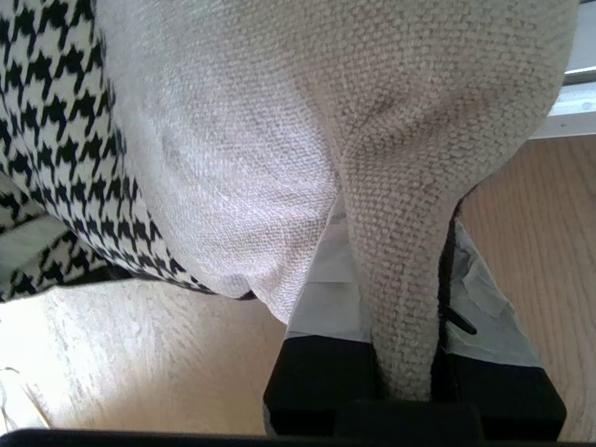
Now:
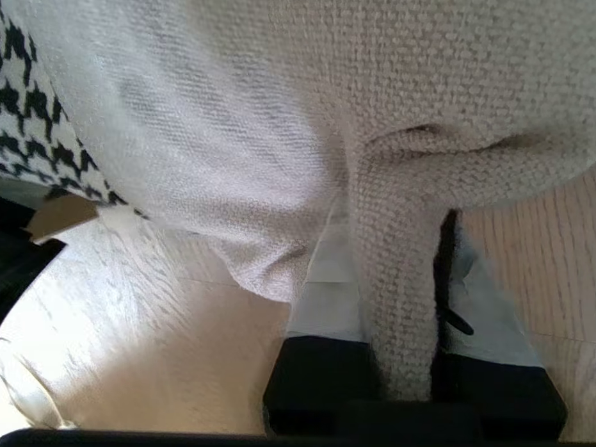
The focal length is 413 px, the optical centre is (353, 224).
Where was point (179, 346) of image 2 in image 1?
[192, 380]
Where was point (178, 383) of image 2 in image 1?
[186, 418]
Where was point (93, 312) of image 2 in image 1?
[110, 344]
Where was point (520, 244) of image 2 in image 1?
[512, 294]
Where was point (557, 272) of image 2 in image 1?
[544, 321]
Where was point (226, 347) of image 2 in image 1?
[239, 382]
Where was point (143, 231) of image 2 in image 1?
hidden
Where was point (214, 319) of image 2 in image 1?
[230, 355]
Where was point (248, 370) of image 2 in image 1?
[257, 406]
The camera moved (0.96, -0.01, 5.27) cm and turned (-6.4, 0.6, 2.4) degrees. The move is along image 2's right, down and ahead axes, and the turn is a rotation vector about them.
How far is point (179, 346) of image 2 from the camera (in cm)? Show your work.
In image 1: (192, 380)
Lens distortion: small
With the camera's turn undone = (192, 380) rotated by (6.4, -0.6, -2.4) degrees = (198, 336)
Disparity in x = 198 - 179 = 19 px
Pixels from centre = 198 - 353 = -155 px
Depth = (focal length * move right - pixels from centre * move ahead) / disparity = (413 * 0.96 - (-155) * 5.27) / 19 = (396.48 - (-816.85)) / 19 = 1213.33 / 19 = 63.9 cm
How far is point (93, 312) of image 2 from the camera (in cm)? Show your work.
In image 1: (110, 344)
Lens distortion: small
With the camera's turn undone = (110, 344) rotated by (6.4, -0.6, -2.4) degrees = (115, 306)
Disparity in x = 115 - 93 = 22 px
Pixels from centre = 115 - 353 = -238 px
Depth = (focal length * move right - pixels from centre * move ahead) / disparity = (413 * 0.96 - (-238) * 5.27) / 22 = (396.48 - (-1254.26)) / 22 = 1650.74 / 22 = 75.0 cm
